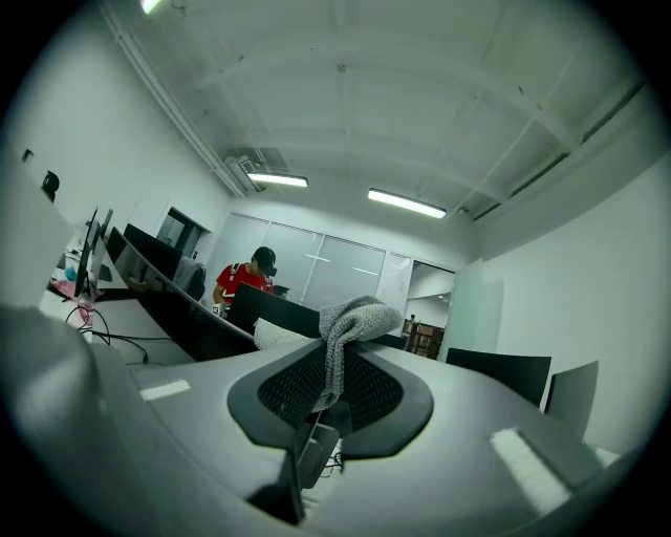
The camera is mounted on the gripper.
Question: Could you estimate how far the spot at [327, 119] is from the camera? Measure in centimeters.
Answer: I'd estimate 186.3cm.

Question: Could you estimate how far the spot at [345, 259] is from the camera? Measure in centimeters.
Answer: I'd estimate 271.0cm.

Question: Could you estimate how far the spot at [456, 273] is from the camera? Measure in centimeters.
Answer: I'd estimate 240.8cm.

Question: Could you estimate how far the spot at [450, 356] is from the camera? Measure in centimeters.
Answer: I'd estimate 39.6cm.

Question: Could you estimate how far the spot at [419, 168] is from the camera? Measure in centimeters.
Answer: I'd estimate 204.4cm.

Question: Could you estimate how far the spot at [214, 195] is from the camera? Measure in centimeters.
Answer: I'd estimate 280.1cm.

